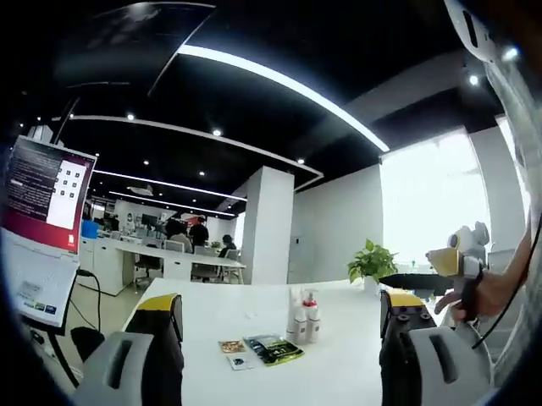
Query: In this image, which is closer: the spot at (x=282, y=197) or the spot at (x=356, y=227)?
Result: The spot at (x=356, y=227).
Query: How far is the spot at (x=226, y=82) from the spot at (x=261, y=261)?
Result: Roughly 2.78 meters.
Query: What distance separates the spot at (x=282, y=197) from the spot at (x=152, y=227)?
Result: Roughly 4.21 meters.
